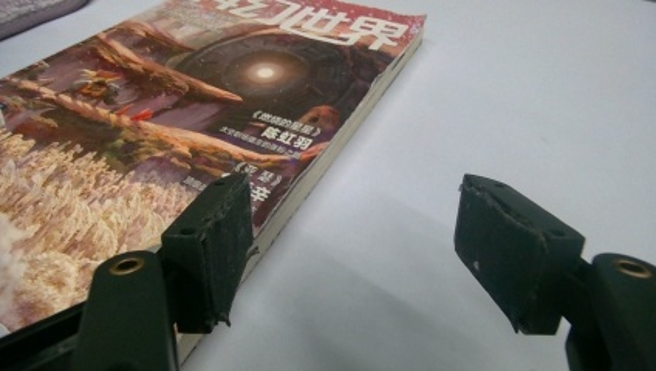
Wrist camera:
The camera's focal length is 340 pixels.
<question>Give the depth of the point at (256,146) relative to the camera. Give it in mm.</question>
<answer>156 mm.</answer>
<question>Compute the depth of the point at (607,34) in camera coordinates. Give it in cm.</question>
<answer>26.2 cm.</answer>
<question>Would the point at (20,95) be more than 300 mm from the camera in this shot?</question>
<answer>No.</answer>
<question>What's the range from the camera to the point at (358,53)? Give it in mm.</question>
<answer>204 mm.</answer>
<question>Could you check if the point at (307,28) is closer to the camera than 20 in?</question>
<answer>Yes.</answer>
